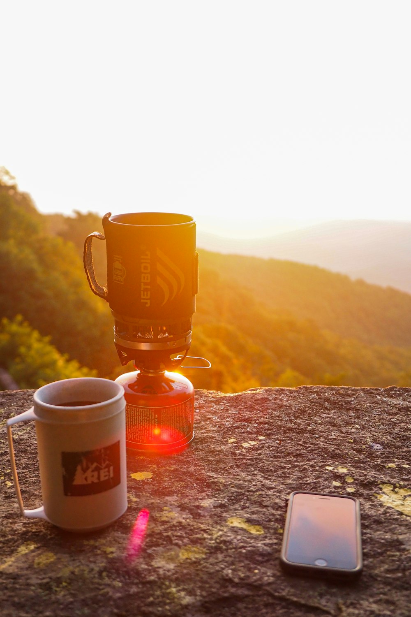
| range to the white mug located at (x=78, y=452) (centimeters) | 64.9 |
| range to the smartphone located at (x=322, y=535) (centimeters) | 66.0 |
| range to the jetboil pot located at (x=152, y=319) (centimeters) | 79.3 |
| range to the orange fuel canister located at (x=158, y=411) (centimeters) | 81.2 |
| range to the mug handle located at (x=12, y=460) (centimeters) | 66.2 |
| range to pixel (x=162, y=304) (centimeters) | 78.8 |
